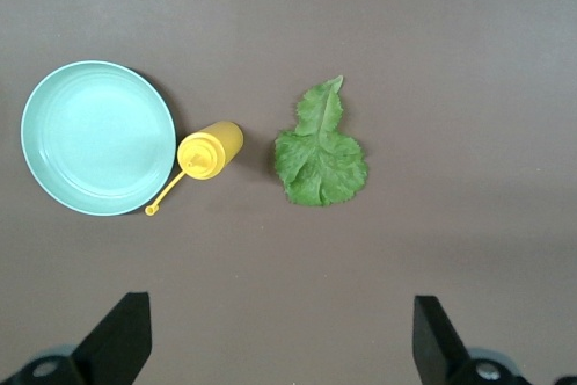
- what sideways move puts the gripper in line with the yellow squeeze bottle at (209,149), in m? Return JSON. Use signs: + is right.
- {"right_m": -0.090}
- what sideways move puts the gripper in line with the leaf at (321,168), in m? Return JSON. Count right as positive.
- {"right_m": 0.022}
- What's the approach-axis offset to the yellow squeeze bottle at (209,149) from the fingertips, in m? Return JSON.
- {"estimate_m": 0.276}
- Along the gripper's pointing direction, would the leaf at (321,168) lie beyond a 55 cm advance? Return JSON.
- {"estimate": false}
